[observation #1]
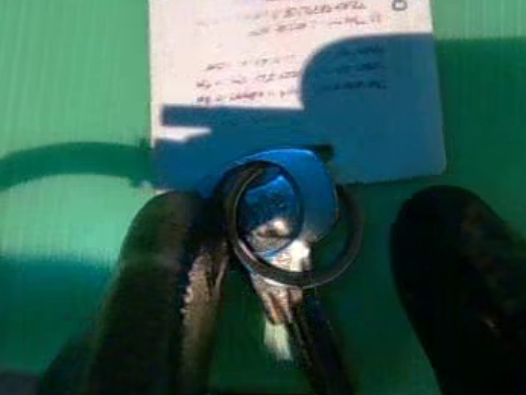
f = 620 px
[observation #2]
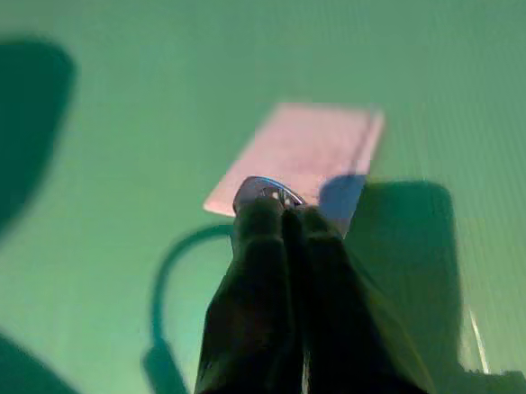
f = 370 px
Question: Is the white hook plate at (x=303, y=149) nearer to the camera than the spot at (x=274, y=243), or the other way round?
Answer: The spot at (x=274, y=243).

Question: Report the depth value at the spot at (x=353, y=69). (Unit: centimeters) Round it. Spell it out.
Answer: Eighteen centimetres.

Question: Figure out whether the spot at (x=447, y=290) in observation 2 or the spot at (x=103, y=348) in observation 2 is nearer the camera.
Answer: The spot at (x=447, y=290) in observation 2.

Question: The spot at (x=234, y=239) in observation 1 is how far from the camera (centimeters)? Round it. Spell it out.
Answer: Eleven centimetres.

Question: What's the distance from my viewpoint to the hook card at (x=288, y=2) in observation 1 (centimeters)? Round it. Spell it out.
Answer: Eleven centimetres.

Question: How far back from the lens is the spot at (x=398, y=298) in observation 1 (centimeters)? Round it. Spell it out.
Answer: Ten centimetres.

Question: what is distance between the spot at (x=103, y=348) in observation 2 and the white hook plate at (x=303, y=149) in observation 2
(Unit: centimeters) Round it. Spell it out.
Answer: Thirteen centimetres.

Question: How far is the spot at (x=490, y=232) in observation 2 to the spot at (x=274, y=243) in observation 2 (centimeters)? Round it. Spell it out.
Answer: Eleven centimetres.

